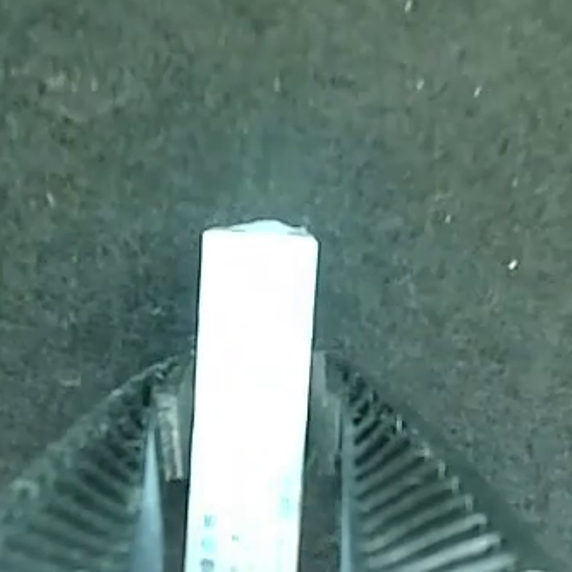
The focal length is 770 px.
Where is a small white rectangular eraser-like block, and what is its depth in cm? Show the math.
Pixel: (253, 428)
Opposite edges: (191, 435), (304, 442)
Apparent size = √((304 - 191)² + (442 - 435)²) = 113 px
True size ≈ 1.7 cm
Depth = focal length × true size / apparent size = 770 × 1.7 / 113 = 11.6 cm
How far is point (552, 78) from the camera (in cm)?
12.1
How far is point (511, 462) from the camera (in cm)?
14.0
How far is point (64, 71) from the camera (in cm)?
12.3
